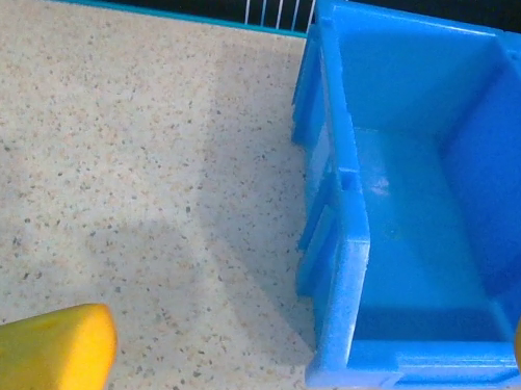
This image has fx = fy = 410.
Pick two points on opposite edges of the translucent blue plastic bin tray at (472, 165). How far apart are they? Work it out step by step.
Real size ≈ 24.6 cm
Edge pixels: (466, 25), (466, 387)
Size in pixels = 387 − 25 = 362 px
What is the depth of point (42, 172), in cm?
27.9
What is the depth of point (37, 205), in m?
0.263
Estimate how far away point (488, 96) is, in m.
0.310
